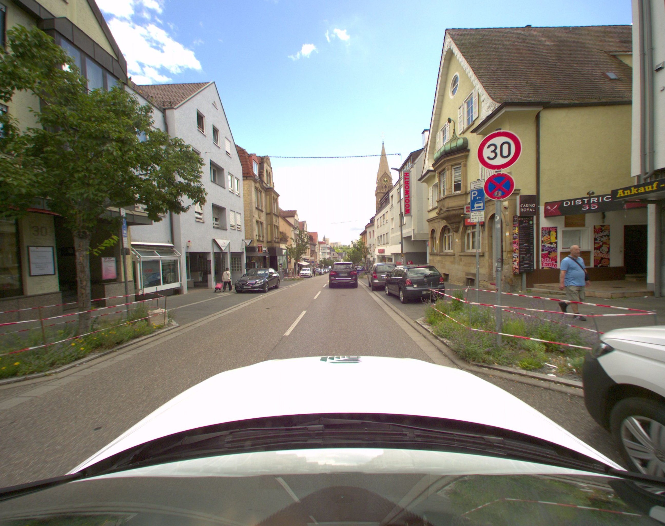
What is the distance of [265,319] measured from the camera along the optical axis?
7.25 metres

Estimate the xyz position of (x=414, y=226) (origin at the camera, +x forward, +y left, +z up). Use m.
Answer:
(22.02, -6.86, 3.07)

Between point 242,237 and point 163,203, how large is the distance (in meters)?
16.4

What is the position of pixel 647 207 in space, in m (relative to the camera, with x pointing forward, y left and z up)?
(7.94, -9.92, 1.69)

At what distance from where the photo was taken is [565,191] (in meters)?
10.0

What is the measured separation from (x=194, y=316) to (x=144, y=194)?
4228 mm

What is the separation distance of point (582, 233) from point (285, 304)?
12545 millimetres

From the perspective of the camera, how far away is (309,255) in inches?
2873

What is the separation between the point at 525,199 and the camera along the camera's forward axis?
969cm

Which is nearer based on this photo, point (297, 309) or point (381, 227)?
point (297, 309)

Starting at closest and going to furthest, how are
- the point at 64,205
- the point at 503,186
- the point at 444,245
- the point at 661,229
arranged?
the point at 503,186 < the point at 64,205 < the point at 661,229 < the point at 444,245

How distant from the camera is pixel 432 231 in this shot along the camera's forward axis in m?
18.6

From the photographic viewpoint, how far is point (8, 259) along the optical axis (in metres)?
7.28

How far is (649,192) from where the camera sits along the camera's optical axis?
22.1 feet

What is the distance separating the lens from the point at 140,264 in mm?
11011

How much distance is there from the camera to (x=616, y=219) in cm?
1008

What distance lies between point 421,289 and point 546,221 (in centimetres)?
610

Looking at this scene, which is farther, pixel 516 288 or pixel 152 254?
pixel 152 254

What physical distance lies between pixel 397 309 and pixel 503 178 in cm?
545

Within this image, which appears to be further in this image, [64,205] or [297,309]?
[297,309]

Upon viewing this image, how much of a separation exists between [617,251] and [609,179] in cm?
285

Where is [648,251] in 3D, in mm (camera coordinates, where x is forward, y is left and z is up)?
(8007, -10019, 317)

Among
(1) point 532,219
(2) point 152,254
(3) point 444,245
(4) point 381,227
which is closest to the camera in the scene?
(1) point 532,219
